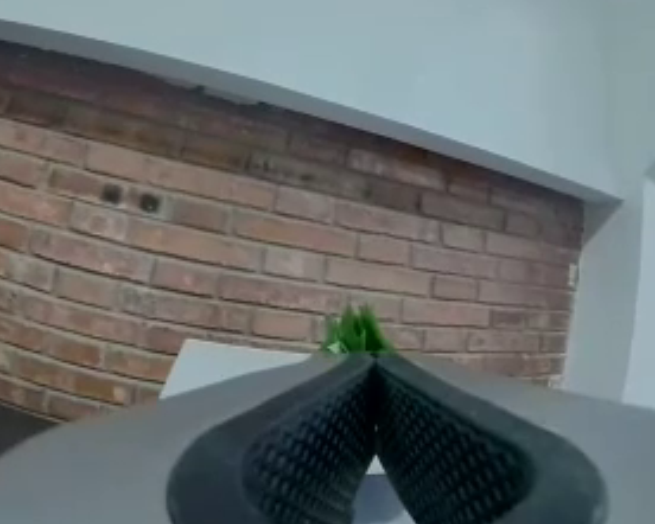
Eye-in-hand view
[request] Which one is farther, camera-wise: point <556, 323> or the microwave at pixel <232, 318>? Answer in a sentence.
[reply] This image doesn't seem to have a microwave in it.
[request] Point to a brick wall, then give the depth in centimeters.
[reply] <88, 219>, 59.4 cm
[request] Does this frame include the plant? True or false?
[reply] True.
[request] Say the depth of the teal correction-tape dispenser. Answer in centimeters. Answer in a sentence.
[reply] I don't see any teal correction-tape dispenser in this image.
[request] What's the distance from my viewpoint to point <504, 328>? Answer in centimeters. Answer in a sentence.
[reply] Point <504, 328> appears at a camera distance of 82.7 cm.
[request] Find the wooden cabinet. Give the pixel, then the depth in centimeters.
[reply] This image doesn't seem to have a wooden cabinet in it.
